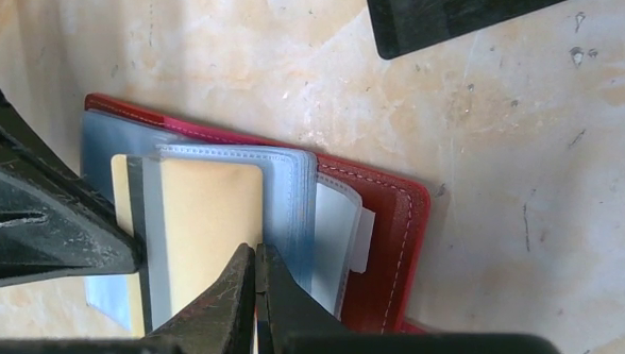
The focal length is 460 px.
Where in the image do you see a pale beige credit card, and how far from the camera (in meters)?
(208, 213), 0.149 meters

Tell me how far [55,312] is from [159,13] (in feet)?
0.618

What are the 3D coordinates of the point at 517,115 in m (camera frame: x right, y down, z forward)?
(0.047, -0.014, 0.112)

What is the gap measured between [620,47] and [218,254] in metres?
0.120

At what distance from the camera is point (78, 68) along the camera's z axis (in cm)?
20.4

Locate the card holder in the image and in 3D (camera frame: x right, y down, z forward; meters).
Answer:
(394,218), at (0.022, 0.012, 0.130)

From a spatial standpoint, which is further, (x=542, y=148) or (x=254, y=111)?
(x=254, y=111)

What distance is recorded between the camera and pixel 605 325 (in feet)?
0.355

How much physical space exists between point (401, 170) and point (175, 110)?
0.091 metres

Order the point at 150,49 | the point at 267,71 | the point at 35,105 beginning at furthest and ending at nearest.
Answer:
the point at 35,105 > the point at 150,49 > the point at 267,71

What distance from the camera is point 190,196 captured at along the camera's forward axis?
0.491ft

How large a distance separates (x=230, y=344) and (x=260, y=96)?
96 millimetres

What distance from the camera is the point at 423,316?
0.131 metres

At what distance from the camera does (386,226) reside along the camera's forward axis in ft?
0.430

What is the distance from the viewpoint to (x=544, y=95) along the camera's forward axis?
0.354 feet

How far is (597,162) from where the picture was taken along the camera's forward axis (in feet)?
0.343

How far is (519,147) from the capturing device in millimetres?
112

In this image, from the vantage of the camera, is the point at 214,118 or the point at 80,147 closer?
the point at 214,118

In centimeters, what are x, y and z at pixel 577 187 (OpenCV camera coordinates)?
(5.9, 0.2, 10.7)
